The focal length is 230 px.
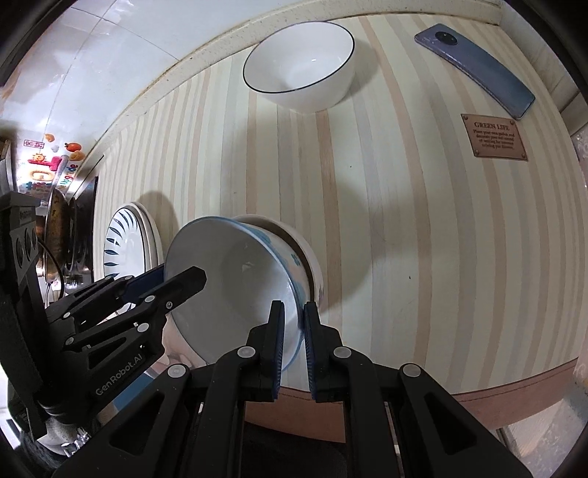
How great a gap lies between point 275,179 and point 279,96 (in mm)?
83

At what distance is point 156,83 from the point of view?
27.4cm

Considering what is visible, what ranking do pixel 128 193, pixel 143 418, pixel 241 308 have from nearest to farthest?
pixel 143 418
pixel 241 308
pixel 128 193

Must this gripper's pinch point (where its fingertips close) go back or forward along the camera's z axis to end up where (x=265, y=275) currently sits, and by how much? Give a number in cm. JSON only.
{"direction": "forward", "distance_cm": 4.1}

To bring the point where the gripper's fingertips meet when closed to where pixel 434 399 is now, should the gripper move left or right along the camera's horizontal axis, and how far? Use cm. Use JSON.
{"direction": "right", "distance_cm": 4.2}

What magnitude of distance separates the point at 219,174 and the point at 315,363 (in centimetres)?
23.7

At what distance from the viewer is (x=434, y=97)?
15.1cm

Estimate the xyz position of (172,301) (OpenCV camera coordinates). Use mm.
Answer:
(-74, 31, 124)

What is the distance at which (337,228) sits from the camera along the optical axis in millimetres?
195

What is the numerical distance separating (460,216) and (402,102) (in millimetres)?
119

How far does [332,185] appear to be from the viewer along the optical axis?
0.196m

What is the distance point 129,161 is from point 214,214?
29.8 centimetres

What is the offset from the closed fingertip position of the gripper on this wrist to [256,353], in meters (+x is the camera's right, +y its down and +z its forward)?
(-0.014, 0.001, -0.053)

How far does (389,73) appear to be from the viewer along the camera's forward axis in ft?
0.549

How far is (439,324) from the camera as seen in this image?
0.158 meters

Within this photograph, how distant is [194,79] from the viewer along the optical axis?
0.922 feet

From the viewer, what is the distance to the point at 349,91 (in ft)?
0.610

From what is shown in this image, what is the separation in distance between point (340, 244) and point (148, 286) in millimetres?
161

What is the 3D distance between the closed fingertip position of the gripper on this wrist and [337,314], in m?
0.078

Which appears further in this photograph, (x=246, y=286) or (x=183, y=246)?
(x=246, y=286)

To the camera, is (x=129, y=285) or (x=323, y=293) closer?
(x=129, y=285)

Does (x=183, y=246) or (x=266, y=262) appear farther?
(x=266, y=262)

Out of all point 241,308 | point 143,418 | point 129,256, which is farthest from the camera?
point 129,256

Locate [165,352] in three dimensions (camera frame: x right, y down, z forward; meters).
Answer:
(-0.201, 0.161, 0.295)

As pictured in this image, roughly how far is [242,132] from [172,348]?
31.3 centimetres

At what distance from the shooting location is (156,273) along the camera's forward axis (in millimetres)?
152

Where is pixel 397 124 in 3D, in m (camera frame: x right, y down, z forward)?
(0.096, -0.115, 0.170)
